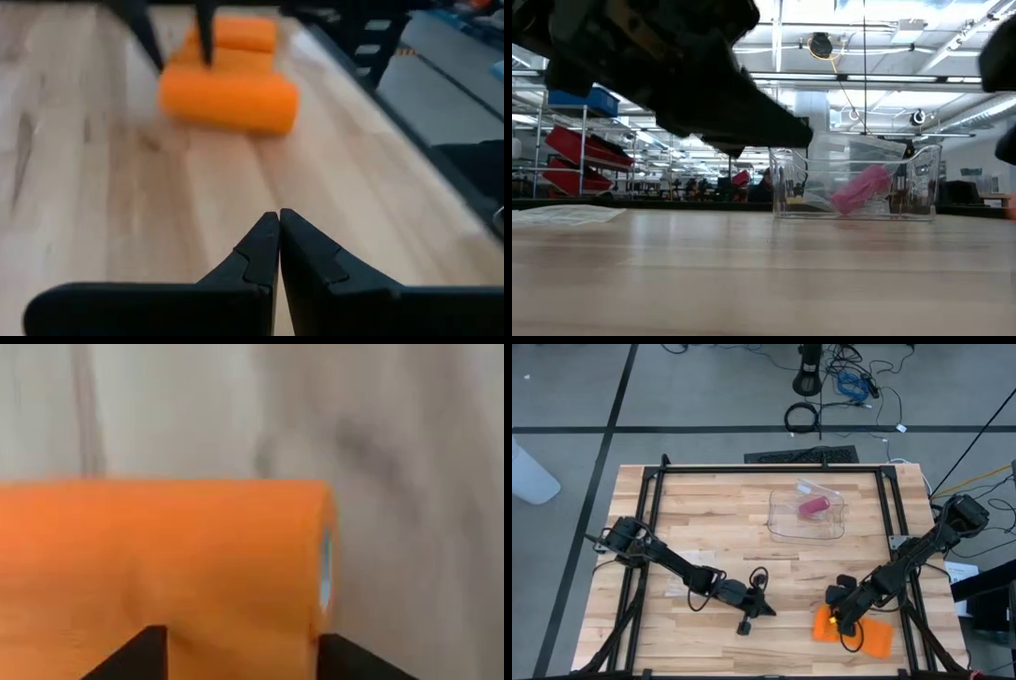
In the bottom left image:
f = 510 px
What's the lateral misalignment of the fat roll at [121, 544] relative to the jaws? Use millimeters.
28 mm to the left
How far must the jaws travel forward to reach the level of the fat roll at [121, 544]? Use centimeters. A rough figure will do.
1 cm
